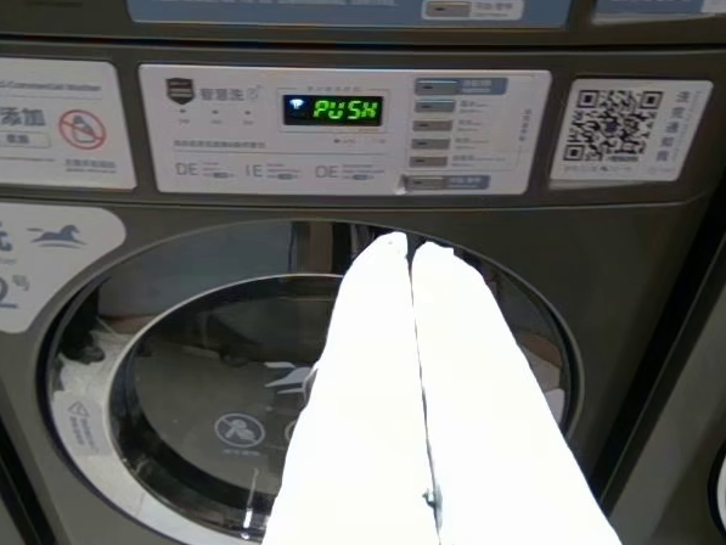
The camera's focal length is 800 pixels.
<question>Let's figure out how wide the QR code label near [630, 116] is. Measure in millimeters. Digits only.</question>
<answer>101</answer>
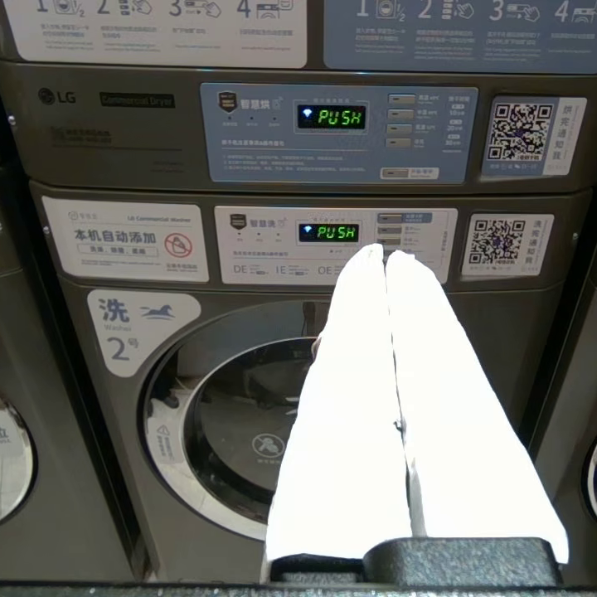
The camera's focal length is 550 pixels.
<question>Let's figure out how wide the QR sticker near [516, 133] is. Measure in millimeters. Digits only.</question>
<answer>64</answer>
